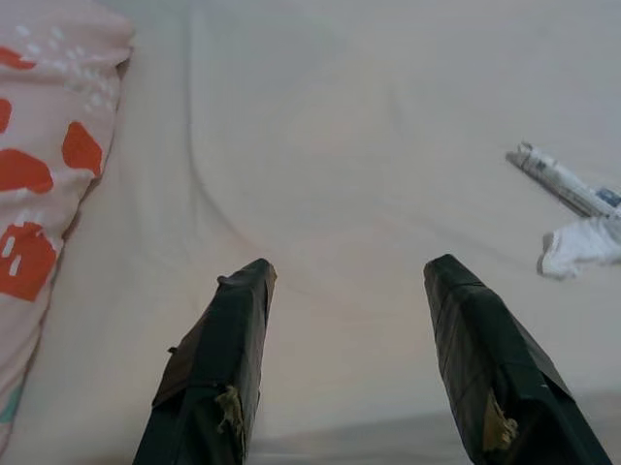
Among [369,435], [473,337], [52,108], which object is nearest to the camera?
[473,337]

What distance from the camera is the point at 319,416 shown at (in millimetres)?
304

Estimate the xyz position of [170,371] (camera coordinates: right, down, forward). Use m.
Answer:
(-0.025, 0.025, 0.068)

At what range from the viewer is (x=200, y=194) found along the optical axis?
0.426 m

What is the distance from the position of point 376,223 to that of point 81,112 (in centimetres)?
33.7

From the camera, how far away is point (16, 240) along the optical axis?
319 millimetres

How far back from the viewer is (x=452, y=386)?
0.276 ft

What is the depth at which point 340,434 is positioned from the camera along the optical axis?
0.994 feet

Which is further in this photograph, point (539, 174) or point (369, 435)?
point (539, 174)

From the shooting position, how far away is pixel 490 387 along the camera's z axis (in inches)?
2.61

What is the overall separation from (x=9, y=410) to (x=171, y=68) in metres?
0.450

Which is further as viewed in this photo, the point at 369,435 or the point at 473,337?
the point at 369,435

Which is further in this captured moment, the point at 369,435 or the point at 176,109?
the point at 176,109

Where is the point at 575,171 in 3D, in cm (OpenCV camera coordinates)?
(29.2, -6.3, 43.5)

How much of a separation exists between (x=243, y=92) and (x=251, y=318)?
500 mm

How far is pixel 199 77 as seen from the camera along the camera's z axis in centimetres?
54.4

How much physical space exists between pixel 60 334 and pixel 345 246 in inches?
10.53

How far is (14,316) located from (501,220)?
442mm

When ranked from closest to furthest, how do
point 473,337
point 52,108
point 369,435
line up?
point 473,337, point 369,435, point 52,108

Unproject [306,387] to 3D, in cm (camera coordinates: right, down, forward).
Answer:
(-0.5, 12.8, 31.4)

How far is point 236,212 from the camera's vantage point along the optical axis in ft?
1.354

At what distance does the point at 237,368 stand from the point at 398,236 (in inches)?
13.48

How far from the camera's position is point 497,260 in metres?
0.374
